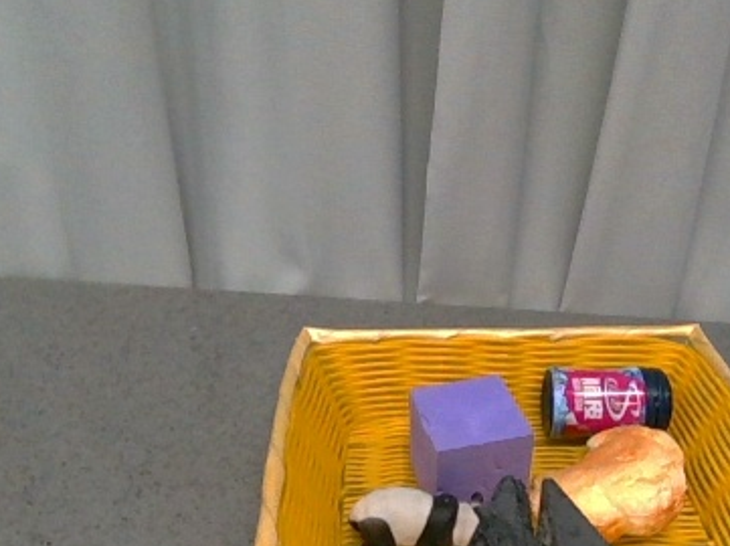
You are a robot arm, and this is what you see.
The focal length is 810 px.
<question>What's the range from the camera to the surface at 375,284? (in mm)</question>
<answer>The surface at 375,284 sits about 704 mm away.</answer>
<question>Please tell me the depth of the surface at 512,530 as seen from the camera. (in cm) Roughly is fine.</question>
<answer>The surface at 512,530 sits about 8 cm away.</answer>
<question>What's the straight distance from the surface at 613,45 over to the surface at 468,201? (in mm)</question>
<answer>My estimate is 157 mm.</answer>
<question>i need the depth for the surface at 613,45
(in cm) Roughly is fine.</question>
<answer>Maybe 60 cm.</answer>
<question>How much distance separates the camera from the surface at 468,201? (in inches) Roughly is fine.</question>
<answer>Around 25 in.</answer>
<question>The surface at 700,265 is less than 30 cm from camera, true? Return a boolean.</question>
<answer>false</answer>
